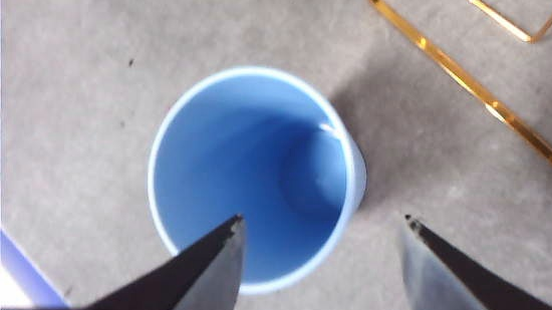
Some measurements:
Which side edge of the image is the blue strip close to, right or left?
Left
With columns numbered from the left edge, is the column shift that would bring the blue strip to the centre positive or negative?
Positive
